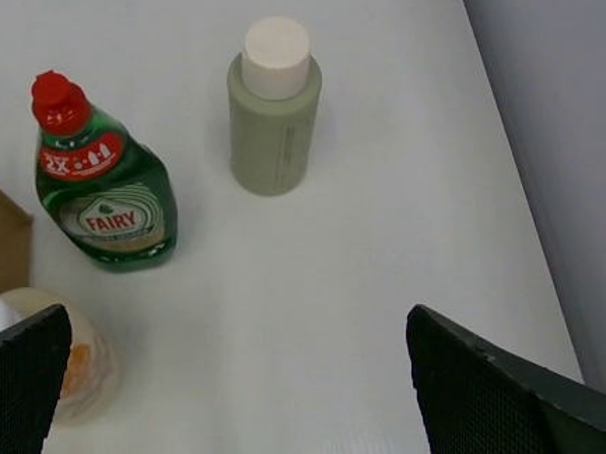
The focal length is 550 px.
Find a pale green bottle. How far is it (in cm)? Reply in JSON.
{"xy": [275, 73], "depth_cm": 36.3}
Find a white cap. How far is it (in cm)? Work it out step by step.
Position in the image: (275, 45)
Edges: (275, 17), (275, 100)
Size in the image = 100 − 17 = 83 px
True size ≈ 5.6 cm
Depth = focal length × true size / size in the image = 550 × 5.6 / 83 = 37.1 cm
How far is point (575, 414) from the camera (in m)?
0.08
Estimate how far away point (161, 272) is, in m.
0.46
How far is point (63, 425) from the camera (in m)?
0.41
